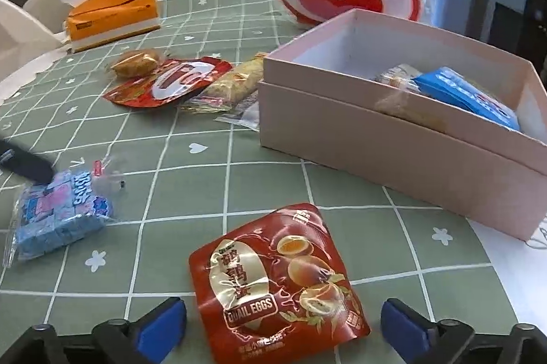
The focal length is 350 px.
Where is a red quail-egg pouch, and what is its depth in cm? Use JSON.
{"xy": [278, 284], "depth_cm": 15.3}
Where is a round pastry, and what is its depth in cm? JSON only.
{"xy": [137, 62], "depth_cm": 34.0}
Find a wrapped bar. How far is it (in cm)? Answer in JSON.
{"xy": [227, 87], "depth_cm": 27.8}
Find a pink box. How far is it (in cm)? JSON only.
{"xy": [413, 118], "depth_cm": 17.9}
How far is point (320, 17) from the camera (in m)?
0.424
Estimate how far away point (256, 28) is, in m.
0.462
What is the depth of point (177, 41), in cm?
43.4
